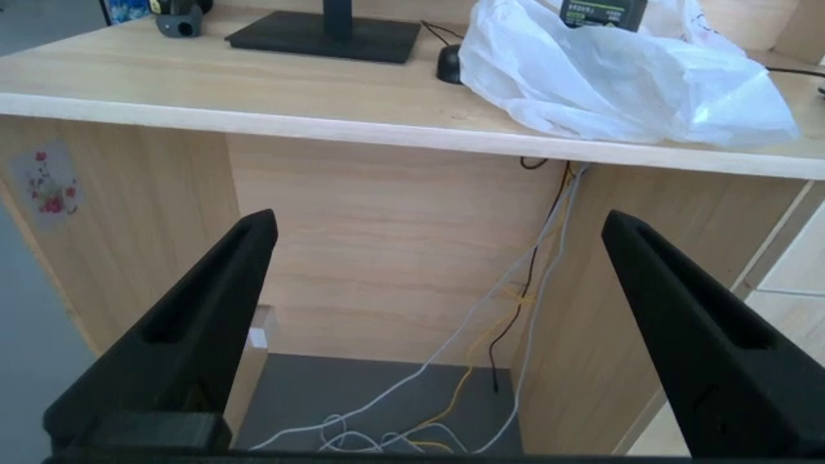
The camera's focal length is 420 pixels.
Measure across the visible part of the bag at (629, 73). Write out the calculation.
Physical size ≈ 23.2 cm
Edge pixels: (462, 73), (766, 73)
Size in the image = 766 - 462 = 304 px
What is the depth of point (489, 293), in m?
1.049
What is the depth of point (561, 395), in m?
0.854
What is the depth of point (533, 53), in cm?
33.8
